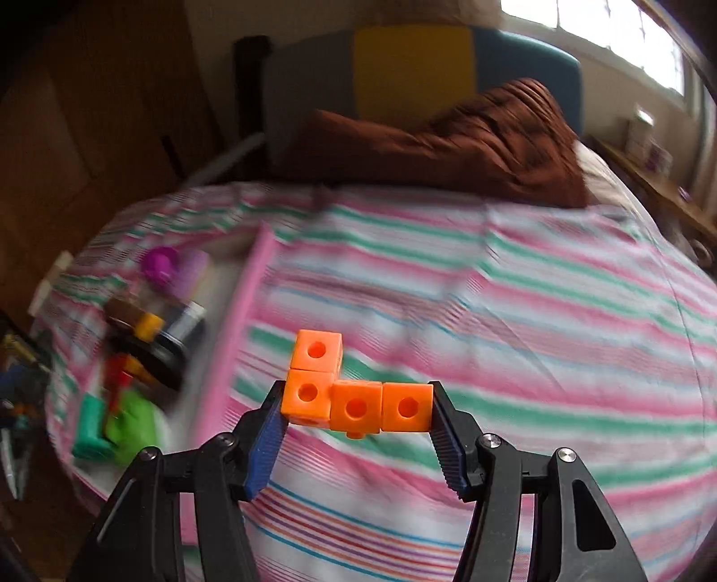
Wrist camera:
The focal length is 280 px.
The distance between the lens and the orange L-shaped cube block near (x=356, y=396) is 0.103m.
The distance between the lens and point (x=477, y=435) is 0.077m.
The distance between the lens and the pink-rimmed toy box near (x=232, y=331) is 0.198m.
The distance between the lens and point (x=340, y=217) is 0.315m.
